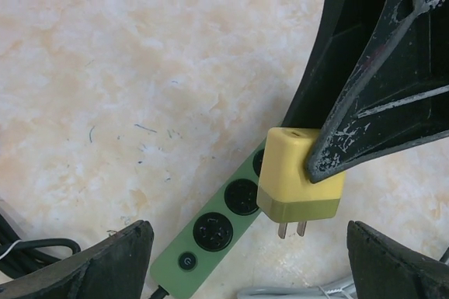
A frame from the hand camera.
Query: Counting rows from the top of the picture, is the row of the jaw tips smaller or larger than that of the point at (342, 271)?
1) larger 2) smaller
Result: 2
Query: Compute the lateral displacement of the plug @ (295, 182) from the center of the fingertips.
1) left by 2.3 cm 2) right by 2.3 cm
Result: 2
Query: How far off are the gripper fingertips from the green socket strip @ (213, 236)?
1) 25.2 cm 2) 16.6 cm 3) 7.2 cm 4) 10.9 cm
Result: 2
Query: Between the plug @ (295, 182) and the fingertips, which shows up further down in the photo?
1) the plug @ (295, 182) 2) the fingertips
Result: 2
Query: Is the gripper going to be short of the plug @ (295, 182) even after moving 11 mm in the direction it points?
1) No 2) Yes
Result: 2
